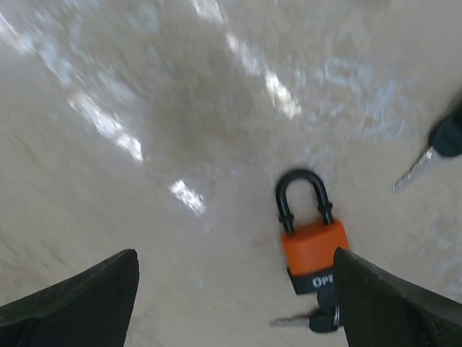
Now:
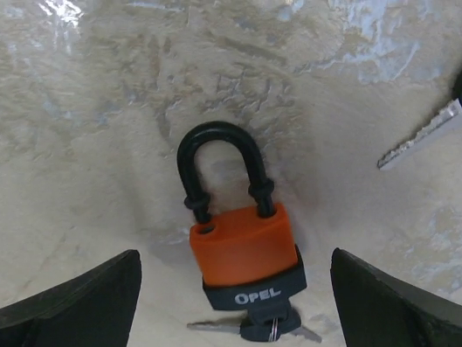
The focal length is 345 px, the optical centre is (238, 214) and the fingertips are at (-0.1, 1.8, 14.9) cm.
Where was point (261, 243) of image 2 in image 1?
[326, 242]
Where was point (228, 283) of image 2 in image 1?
[306, 271]
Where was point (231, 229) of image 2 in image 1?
[308, 234]
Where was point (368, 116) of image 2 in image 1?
[382, 162]
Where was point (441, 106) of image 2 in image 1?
[423, 151]
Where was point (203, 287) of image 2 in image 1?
[290, 276]
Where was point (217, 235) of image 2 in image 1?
[298, 238]
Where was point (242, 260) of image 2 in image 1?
[315, 254]
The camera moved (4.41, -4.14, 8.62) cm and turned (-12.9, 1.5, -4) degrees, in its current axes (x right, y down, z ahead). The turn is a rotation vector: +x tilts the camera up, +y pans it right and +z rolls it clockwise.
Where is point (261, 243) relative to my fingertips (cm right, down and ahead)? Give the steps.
In image 1: (326, 242)
Lens distortion: small
Corrected for the turn = (326, 242) rotated by (12.9, -1.5, 4) degrees = (317, 170)
Disparity in y = 170 − 243 = -73 px
Pixels from centre = 170 − 214 = -44 px
Depth = (focal length × move down − pixels from centre × move ahead) ÷ disparity = (345 × (-4.14) − (-44) × 8.62) ÷ (-73) = (-1428.3 − (-379.28)) ÷ (-73) = -1049.02 ÷ (-73) = 14.4 cm
Right of the camera = (x − centre x) × depth ÷ focal length = (261 − 238) × 14.4 ÷ 345 = 1.0 cm
Down from the camera = (y − centre y) × depth ÷ focal length = (243 − 214) × 14.4 ÷ 345 = 1.2 cm
From the fingertips = (right, down, depth) − fingertips = (1.0, 1.2, 14.4) − (-0.1, 1.8, 14.9) = (1.1, -0.6, -0.5) cm
If I closed now, would that point be between the fingertips? yes
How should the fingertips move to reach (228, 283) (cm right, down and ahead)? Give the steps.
In image 1: (306, 271)
Lens distortion: small
Corrected for the turn = (306, 271) rotated by (12.9, -1.5, 4) degrees = (294, 197)
Disparity in y = 197 − 283 = -86 px
Pixels from centre = 197 − 214 = -17 px
Depth = (focal length × move down − pixels from centre × move ahead) ÷ disparity = (345 × (-4.14) − (-17) × 8.62) ÷ (-86) = (-1428.3 − (-146.54)) ÷ (-86) = -1281.76 ÷ (-86) = 14.9 cm
Right of the camera = (x − centre x) × depth ÷ focal length = (228 − 238) × 14.9 ÷ 345 = -0.4 cm
Down from the camera = (y − centre y) × depth ÷ focal length = (283 − 214) × 14.9 ÷ 345 = 3.0 cm
From the fingertips = (right, down, depth) − fingertips = (-0.4, 3.0, 14.9) − (-0.1, 1.8, 14.9) = (-0.3, 1.2, 0.0) cm
If I closed now, would that point be between the fingertips? yes
